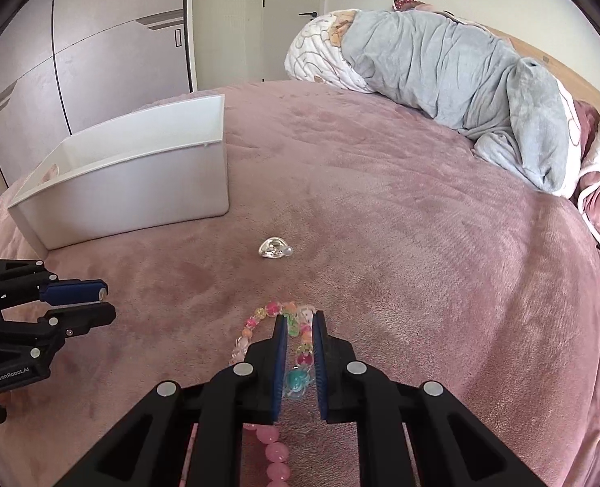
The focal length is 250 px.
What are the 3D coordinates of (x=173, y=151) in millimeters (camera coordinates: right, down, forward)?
(-111, -82, 187)

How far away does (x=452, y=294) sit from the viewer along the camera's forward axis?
17.1cm

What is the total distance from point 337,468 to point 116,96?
1.905 m

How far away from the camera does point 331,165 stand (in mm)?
342

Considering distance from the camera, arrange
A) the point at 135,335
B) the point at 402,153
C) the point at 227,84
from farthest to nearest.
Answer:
the point at 227,84
the point at 402,153
the point at 135,335

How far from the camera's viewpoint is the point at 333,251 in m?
0.213

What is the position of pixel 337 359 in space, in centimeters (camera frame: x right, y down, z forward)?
(1.4, 4.2, 8.3)

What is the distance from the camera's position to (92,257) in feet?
0.653

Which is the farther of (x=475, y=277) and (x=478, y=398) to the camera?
(x=475, y=277)

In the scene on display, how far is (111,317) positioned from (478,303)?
0.937ft

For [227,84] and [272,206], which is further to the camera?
[227,84]

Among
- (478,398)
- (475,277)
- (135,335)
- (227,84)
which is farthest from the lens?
(227,84)

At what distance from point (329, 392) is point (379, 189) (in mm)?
267

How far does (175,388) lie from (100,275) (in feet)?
0.642

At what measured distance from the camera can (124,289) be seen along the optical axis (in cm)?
17.7

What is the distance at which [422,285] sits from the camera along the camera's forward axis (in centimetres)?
17.9

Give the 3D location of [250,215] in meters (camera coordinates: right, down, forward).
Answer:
(-0.052, -0.029, 0.253)

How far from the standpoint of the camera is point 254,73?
6.992ft

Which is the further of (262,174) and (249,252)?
(262,174)

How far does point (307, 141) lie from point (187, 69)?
5.188ft

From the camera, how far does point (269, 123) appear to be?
1.519 feet

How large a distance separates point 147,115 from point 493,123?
2.449 ft

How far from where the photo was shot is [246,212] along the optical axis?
10.22 inches
